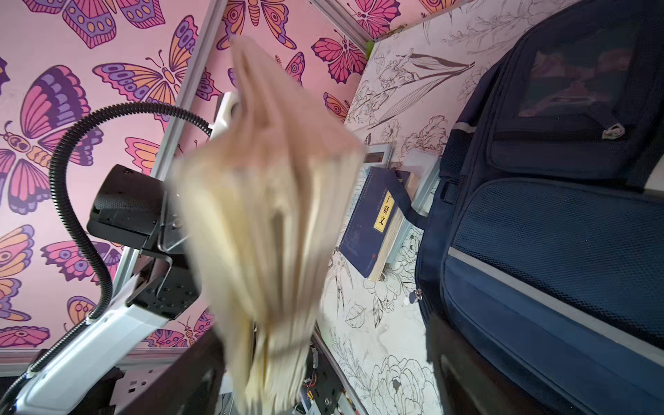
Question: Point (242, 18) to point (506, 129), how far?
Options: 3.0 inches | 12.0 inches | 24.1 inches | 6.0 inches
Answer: 24.1 inches

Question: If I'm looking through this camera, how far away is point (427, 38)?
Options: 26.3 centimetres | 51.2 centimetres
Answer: 51.2 centimetres

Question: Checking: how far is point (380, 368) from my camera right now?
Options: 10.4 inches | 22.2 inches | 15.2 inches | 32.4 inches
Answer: 15.2 inches

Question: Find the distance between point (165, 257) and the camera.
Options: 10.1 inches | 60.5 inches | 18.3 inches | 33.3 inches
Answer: 10.1 inches

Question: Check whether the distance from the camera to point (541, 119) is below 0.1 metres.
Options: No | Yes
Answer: No

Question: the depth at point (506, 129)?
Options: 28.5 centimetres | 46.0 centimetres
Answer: 28.5 centimetres

